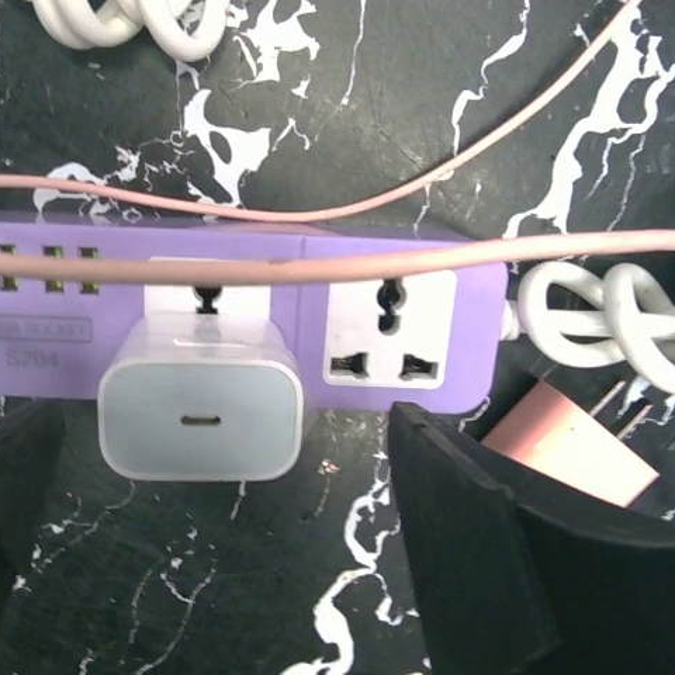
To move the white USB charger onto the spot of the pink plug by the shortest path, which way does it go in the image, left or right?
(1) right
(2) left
1
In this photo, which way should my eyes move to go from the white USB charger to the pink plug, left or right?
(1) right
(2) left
1
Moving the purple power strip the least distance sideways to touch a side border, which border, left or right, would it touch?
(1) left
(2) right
1
